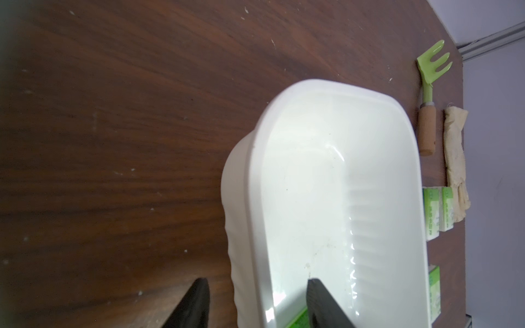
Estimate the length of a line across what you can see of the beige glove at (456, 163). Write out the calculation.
True span: about 24.8 cm
Endpoints: (455, 106), (458, 221)
Span in pixels = sqrt((458 - 455)^2 + (221 - 106)^2) = 115 px
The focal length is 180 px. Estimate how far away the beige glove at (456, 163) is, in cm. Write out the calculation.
Depth = focal length * true span / span in pixels = 180 * 24.8 / 115 = 38.8 cm
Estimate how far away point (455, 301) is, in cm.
45.9
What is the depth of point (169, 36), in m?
0.114
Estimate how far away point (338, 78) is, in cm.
20.9
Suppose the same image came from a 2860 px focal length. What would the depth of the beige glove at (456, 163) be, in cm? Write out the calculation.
Depth = focal length * true span / span in pixels = 2860 * 24.8 / 115 = 616.8 cm
